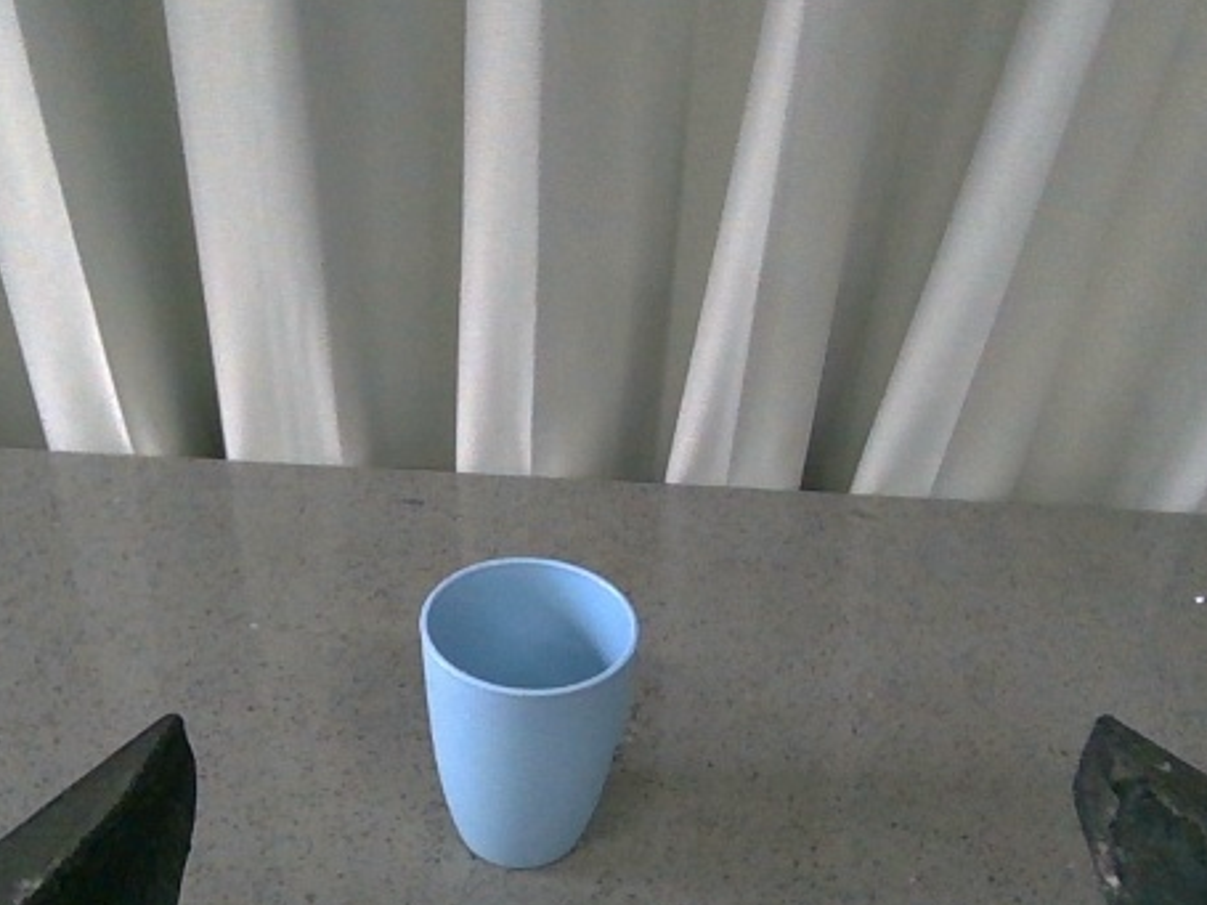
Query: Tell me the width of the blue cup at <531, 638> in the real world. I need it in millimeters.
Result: 69 millimeters
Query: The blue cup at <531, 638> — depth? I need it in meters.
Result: 0.428 meters
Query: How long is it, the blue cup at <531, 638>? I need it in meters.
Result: 0.119 meters
